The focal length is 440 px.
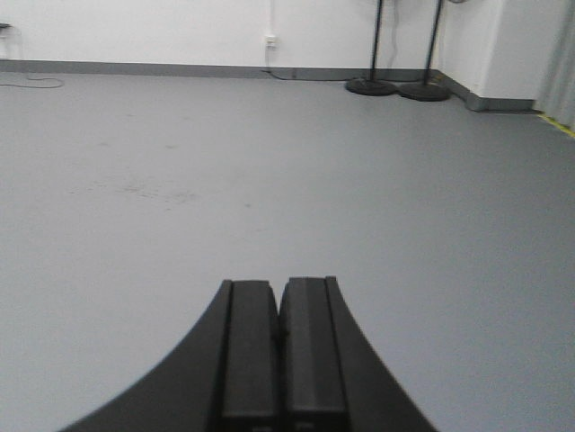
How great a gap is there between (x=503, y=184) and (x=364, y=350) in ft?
7.35

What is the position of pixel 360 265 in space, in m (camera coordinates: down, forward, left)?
(0.233, 1.527, -0.276)

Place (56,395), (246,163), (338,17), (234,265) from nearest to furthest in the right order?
(56,395), (234,265), (246,163), (338,17)

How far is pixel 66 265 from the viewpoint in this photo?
1.49m

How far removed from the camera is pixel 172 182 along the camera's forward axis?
201.9 cm

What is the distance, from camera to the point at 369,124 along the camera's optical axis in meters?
2.76

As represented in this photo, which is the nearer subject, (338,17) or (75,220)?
(75,220)

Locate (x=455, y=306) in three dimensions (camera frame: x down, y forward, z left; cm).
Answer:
(33.1, 137.1, -53.7)

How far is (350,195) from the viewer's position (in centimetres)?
196.2

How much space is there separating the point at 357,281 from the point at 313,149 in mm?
1073

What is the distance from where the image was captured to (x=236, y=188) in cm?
198.6

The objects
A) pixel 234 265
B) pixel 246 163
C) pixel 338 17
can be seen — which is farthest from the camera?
pixel 338 17

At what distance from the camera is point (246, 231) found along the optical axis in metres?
1.69

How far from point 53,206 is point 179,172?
554mm

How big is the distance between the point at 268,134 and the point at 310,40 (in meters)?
1.34

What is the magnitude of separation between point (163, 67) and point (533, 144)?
8.757 feet

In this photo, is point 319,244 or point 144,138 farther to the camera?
point 144,138

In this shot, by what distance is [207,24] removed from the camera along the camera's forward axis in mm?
3422

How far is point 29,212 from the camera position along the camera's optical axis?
1.76 metres

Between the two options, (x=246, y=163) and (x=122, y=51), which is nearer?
(x=246, y=163)

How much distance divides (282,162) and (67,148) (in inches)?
43.66

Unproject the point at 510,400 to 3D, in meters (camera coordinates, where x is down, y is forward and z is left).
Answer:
(0.488, 1.085, -0.556)

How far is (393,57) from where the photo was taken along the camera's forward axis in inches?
140.61
